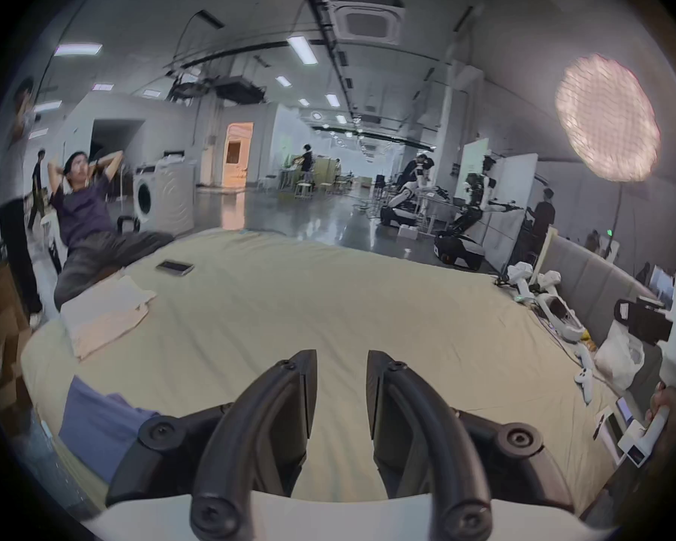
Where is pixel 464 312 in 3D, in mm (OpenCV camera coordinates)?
(427, 144, 630)

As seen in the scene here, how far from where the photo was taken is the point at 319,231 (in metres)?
3.07

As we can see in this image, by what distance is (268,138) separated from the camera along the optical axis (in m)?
5.62

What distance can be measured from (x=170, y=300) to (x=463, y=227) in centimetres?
294.2

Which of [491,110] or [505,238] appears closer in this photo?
[505,238]

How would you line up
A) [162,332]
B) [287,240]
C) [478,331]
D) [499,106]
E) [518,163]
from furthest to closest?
[499,106]
[518,163]
[287,240]
[478,331]
[162,332]

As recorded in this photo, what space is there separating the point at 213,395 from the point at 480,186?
9.795ft

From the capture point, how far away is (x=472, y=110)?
159.01 inches

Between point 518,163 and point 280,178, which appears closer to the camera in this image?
point 518,163

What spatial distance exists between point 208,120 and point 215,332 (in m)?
7.87

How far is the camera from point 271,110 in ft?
17.25

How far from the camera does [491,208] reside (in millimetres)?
2125

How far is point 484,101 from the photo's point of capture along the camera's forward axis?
13.561ft

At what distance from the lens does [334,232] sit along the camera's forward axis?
3102mm

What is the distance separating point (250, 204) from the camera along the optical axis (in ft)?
13.73

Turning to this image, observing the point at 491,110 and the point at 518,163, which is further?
the point at 491,110

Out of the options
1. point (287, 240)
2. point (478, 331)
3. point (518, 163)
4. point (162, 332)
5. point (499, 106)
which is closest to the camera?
point (162, 332)

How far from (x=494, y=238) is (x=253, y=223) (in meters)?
3.74

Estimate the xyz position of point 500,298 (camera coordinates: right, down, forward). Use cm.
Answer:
(72.2, 13.0, 76.5)

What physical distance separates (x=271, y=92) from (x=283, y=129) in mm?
1564

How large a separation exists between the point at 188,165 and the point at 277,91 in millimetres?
5947

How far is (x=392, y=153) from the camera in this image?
606.1 cm

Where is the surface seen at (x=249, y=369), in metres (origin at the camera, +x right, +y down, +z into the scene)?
(-0.165, 0.184, 0.345)
